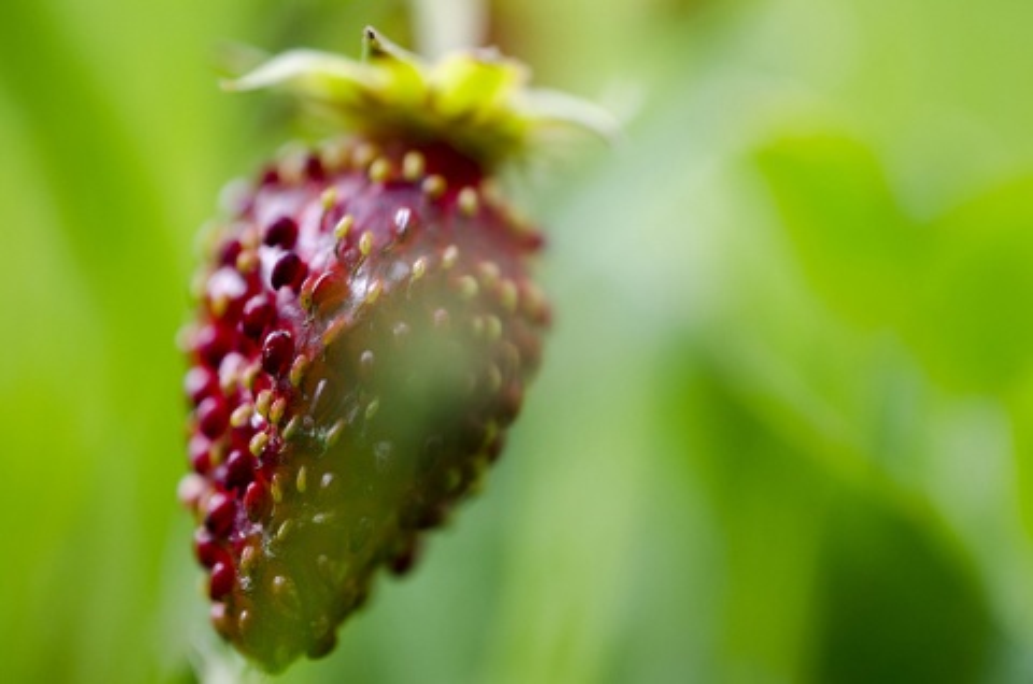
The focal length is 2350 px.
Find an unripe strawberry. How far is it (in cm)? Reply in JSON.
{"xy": [358, 336], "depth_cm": 6.6}
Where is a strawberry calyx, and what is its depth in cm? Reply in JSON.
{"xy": [431, 97], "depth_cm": 7.3}
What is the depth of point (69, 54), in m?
0.088
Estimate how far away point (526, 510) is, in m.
0.104
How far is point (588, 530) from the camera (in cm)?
10.2
